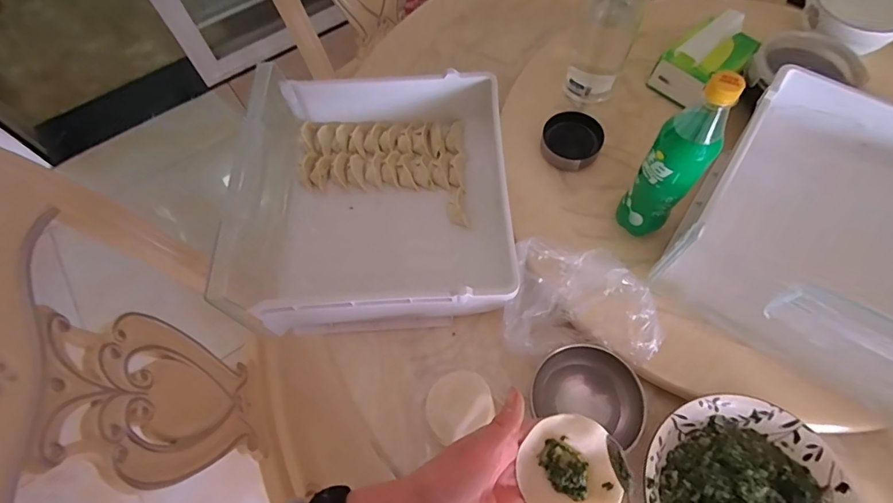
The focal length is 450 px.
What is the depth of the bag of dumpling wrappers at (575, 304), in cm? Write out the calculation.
Edge pixels: (504, 308), (656, 307)
True span ≈ 18.5 cm
Span in the image = √((656 - 504)² + (308 - 307)²) = 152 px
Distance = focal length × true span / span in the image = 450 × 18.5 / 152 = 54.8 cm
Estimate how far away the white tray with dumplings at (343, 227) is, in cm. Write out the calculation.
Edge pixels: (209, 272), (520, 272)
True span ≈ 44.7 cm
Span in the image = 520 - 209 = 311 px
Distance = focal length × true span / span in the image = 450 × 44.7 / 311 = 64.7 cm
